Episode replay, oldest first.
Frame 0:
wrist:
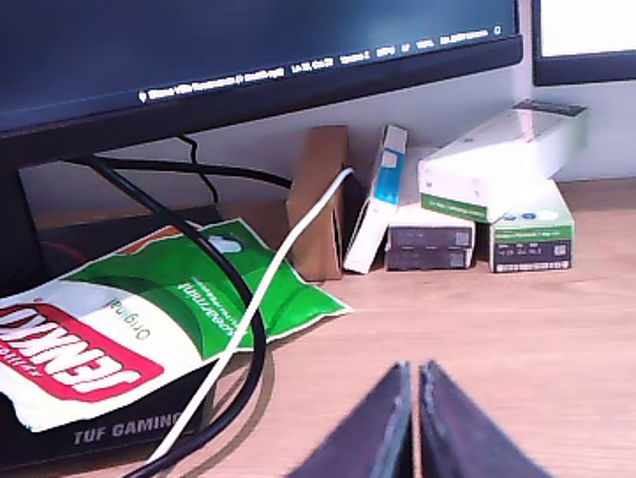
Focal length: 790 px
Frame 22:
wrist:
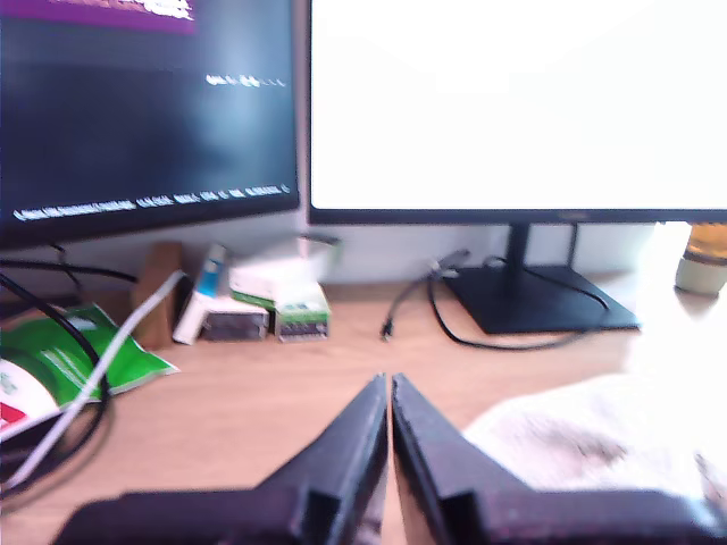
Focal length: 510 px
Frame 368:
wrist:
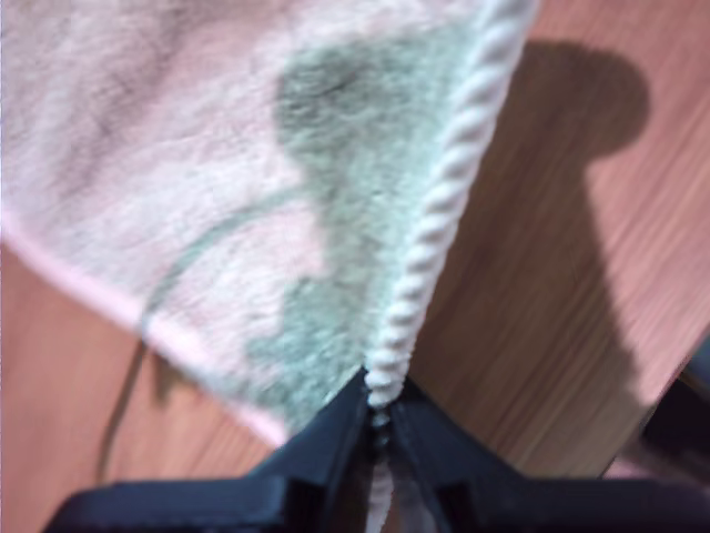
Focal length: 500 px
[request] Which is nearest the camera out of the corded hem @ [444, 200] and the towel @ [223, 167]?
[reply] The corded hem.
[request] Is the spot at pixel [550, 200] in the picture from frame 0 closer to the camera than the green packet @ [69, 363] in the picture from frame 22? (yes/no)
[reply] No.
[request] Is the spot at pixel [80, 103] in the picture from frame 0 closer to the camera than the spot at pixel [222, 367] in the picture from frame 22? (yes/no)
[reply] Yes.
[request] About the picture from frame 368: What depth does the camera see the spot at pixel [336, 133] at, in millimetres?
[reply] 134 mm.
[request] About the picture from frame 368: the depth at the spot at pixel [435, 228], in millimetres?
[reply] 104 mm.
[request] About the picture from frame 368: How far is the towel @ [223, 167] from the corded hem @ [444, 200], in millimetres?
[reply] 74 mm.
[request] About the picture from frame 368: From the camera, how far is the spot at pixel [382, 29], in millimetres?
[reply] 127 mm.
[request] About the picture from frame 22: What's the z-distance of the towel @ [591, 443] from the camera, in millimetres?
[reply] 375 mm.
